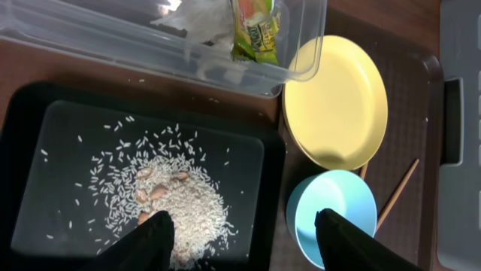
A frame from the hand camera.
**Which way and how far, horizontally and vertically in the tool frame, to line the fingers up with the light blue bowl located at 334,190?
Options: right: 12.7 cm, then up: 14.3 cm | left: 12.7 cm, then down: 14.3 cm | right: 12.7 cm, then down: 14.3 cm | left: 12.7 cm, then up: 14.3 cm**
right: 12.7 cm, then down: 14.3 cm

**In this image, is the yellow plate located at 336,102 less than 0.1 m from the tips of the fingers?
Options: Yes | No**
No

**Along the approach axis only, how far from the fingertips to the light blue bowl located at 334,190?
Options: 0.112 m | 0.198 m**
0.198 m

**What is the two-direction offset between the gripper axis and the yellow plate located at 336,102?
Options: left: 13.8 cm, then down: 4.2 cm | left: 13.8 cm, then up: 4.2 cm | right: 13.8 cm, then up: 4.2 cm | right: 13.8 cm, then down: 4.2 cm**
right: 13.8 cm, then down: 4.2 cm

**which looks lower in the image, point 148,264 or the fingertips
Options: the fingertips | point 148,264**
point 148,264

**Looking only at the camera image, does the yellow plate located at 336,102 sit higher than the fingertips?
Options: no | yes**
yes

